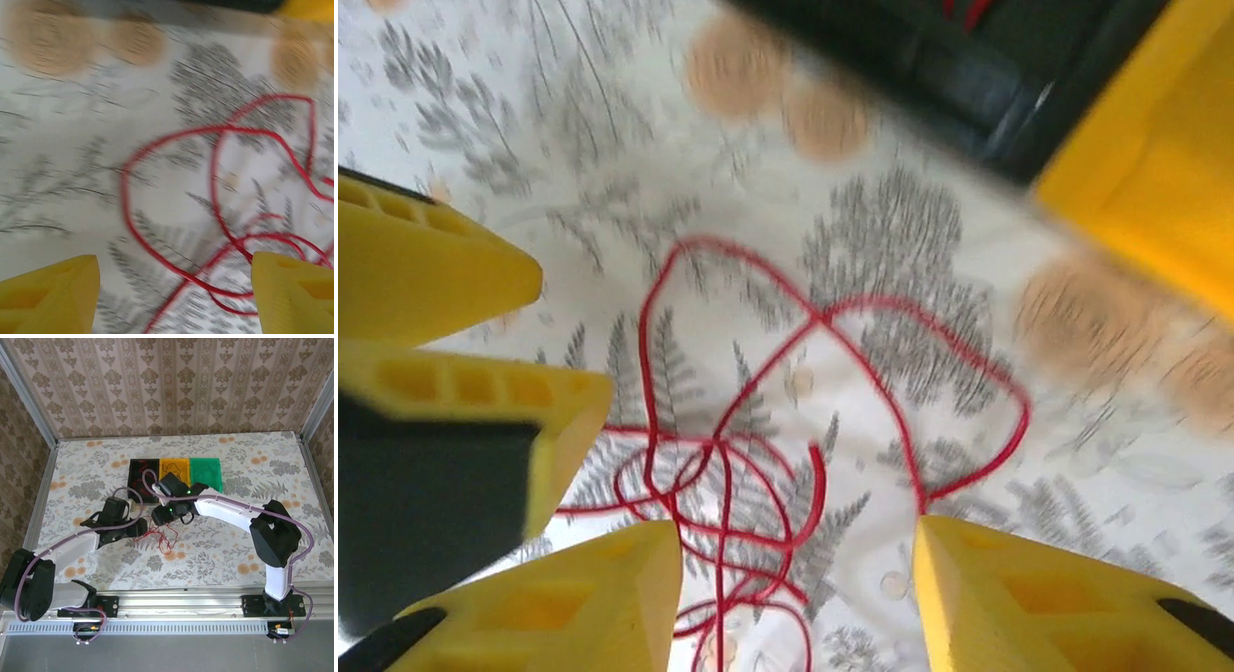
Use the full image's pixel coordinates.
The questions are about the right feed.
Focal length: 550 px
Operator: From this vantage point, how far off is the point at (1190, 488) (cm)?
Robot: 15.8 cm or so.
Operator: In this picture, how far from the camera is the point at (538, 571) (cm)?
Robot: Roughly 7.3 cm.
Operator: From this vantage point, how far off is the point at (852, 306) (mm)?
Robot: It's roughly 184 mm from the lens.
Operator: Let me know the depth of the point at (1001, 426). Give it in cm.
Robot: The depth is 17.2 cm.
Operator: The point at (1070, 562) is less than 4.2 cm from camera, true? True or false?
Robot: False.
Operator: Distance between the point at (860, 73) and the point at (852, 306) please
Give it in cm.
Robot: Just about 7.1 cm.
